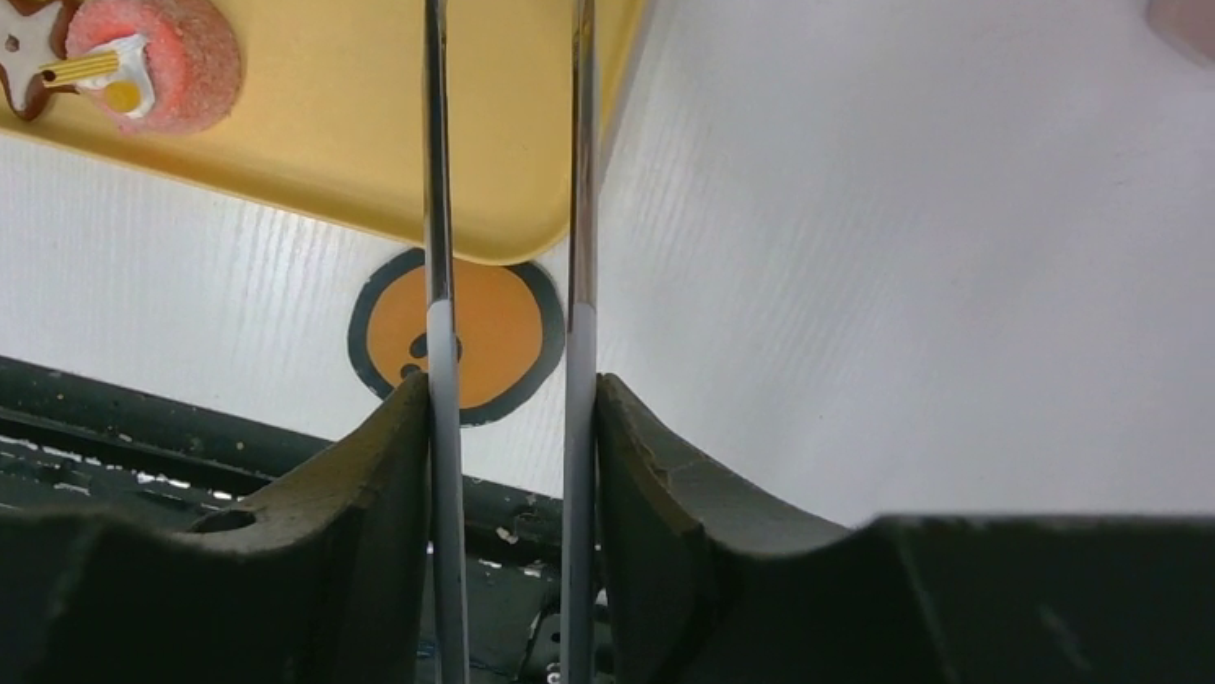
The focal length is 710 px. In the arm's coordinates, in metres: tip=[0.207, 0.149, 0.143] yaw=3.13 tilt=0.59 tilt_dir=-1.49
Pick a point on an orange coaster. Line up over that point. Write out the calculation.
Orange coaster: pixel (507, 295)
Spot straight below the gripper: (537, 253)
Error right in the picture ≈ -0.013 m
Error up in the picture ≈ -0.021 m
Picture right, in the arm's axes = (cos(yaw), sin(yaw)) = (cos(3.13), sin(3.13)) = (-1.000, 0.012)
Picture up, in the arm's axes = (-sin(yaw), cos(yaw)) = (-0.012, -1.000)
Move = error right · picture right + error up · picture up = -0.013 · (-1.000, 0.012) + (-0.021) · (-0.012, -1.000) = (0.013, 0.021) m
New position = tip + move = (0.207, 0.149) + (0.013, 0.021) = (0.220, 0.170) m
Distance to move = √(0.013² + 0.021²) = 0.025 m
Lined up to begin with (within 0.02 m)? 0.025 ≥ 0.02, so no
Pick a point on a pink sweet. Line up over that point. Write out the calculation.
Pink sweet: pixel (157, 7)
Spot straight below the gripper: (537, 253)
Error right in the picture ≈ -0.128 m
Error up in the picture ≈ 0.088 m
Picture right, in the arm's axes = (cos(yaw), sin(yaw)) = (cos(3.13), sin(3.13)) = (-1.000, 0.012)
Picture up, in the arm's axes = (-sin(yaw), cos(yaw)) = (-0.012, -1.000)
Move = error right · picture right + error up · picture up = -0.128 · (-1.000, 0.012) + 0.088 · (-0.012, -1.000) = (0.127, -0.090) m
New position = tip + move = (0.207, 0.149) + (0.127, -0.090) = (0.334, 0.059) m
Distance to move = √(0.127² + (-0.090)²) = 0.156 m
Lined up to begin with (within 0.02 m)? 0.156 ≥ 0.02, so no
